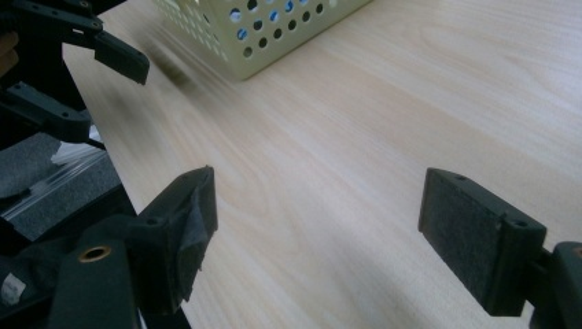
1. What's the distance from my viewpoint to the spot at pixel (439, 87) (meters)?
About 0.201m.
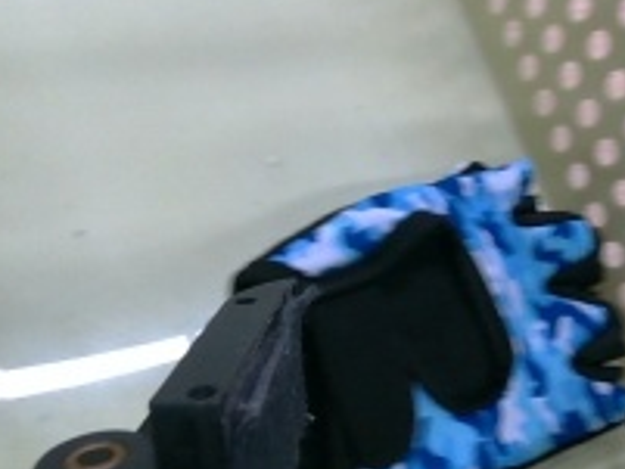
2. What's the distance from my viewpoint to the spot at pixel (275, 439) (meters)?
About 0.082m.
